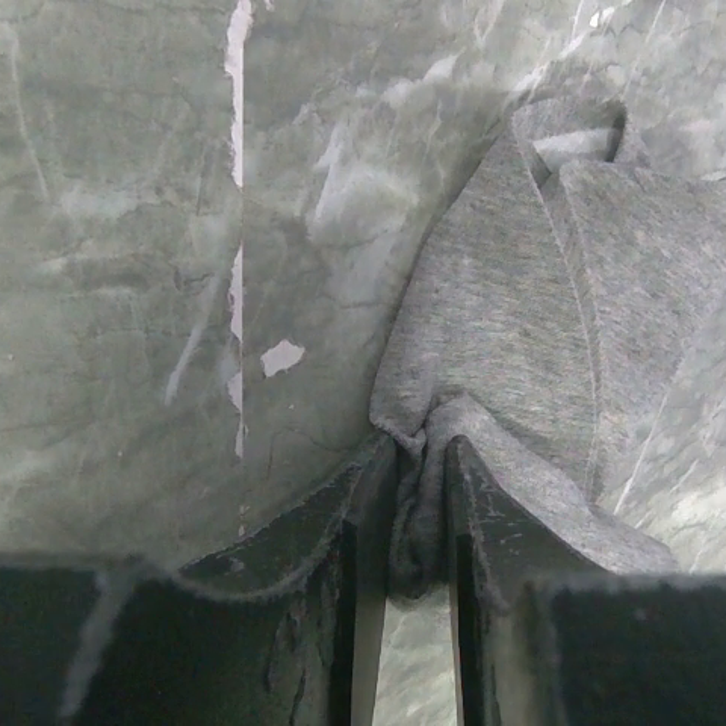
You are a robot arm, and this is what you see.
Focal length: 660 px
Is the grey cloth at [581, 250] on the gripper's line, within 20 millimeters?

Nope.

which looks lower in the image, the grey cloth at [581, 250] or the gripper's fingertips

The gripper's fingertips.

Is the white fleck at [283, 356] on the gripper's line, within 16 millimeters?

Nope.

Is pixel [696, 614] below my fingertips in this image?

Yep.

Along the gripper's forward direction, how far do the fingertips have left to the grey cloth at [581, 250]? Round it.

Roughly 2 inches.

